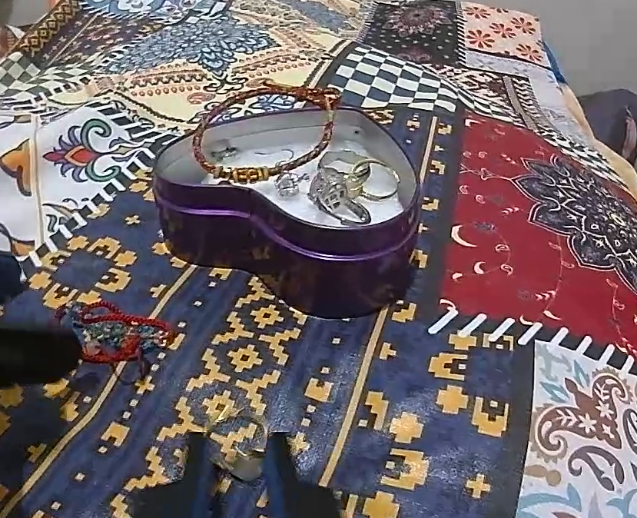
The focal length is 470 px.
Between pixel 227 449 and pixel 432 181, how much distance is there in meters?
0.16

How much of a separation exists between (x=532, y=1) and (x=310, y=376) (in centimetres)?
147.5

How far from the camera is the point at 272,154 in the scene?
7.82 inches

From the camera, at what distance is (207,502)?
8.7cm

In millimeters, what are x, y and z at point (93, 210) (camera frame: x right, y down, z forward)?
(-102, -25, 201)

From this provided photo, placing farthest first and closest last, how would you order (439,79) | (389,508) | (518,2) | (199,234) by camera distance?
(518,2) > (439,79) > (199,234) > (389,508)

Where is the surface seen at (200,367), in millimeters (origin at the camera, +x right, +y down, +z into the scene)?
(-36, 33, 138)

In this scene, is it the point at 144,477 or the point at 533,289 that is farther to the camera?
the point at 533,289

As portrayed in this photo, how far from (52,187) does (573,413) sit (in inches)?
9.50

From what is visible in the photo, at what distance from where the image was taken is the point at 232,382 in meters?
0.14

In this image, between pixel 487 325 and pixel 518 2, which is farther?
pixel 518 2

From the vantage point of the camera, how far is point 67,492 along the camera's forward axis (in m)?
0.10

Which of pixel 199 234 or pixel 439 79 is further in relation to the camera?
pixel 439 79

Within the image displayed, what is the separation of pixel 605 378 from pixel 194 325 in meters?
0.14

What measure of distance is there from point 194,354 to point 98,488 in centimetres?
5.2

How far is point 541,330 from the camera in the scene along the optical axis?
0.493ft

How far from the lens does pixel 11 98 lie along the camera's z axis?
0.854 feet

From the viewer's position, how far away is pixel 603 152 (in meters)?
0.45

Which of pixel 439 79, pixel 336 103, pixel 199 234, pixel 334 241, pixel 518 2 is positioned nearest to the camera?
pixel 334 241

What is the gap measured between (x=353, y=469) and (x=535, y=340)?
7.7cm

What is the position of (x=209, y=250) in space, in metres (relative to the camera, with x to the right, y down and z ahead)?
(-0.039, -0.004, 0.170)

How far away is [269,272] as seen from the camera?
0.16m

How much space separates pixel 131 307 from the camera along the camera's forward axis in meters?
0.16
